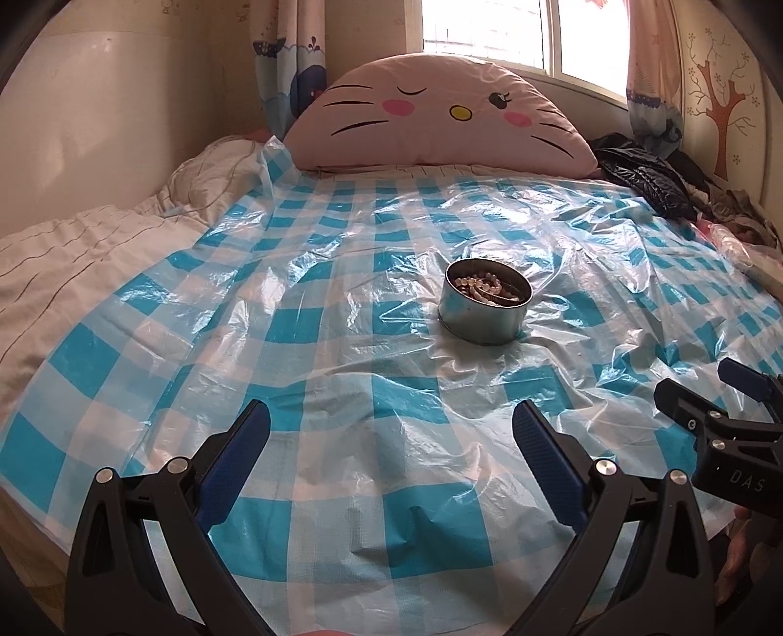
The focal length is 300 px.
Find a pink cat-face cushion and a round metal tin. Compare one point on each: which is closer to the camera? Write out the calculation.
Pink cat-face cushion: at (436, 118), depth ≈ 78.2 cm
Round metal tin: at (486, 308), depth ≈ 27.4 cm
Compare the depths: 27.4 < 78.2
Answer: round metal tin
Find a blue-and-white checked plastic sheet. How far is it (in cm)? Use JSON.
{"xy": [313, 372], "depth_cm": 25.9}
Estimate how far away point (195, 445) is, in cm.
17.5
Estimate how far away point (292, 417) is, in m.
0.217
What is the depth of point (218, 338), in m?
0.264
